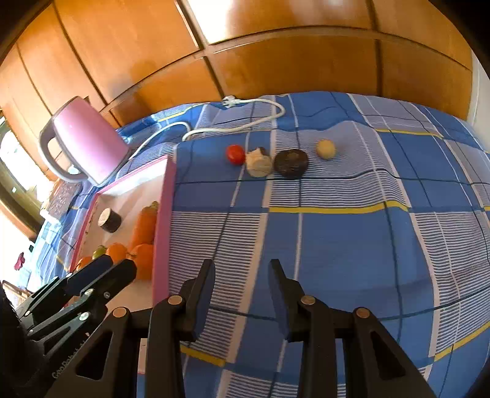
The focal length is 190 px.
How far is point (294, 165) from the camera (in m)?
0.20
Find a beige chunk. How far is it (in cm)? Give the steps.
Pixel: (259, 165)
Edge pixels: (252, 150), (265, 176)
Size in pixels = √((265 - 252)² + (176 - 150)²) = 29 px
Physical size ≈ 3.5 cm
Depth = focal length · physical size / size in pixels = 190 · 3.5 / 29 = 22.9 cm
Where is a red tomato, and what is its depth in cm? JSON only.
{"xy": [235, 154], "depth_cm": 24.5}
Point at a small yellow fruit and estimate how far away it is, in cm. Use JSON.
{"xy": [326, 148], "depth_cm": 20.4}
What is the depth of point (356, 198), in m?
0.17
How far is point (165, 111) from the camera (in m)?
0.43
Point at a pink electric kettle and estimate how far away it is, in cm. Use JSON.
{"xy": [89, 144], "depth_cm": 30.5}
